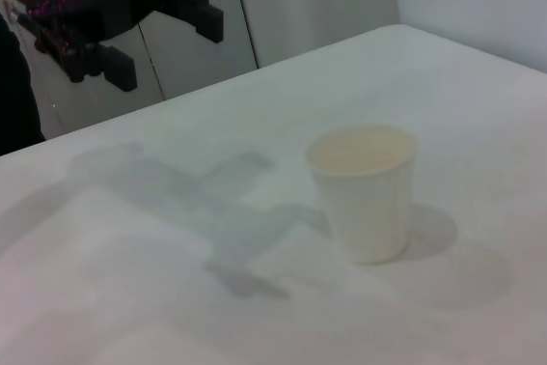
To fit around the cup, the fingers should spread 57 mm.
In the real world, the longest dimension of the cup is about 95 mm.
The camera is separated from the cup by 366 mm.
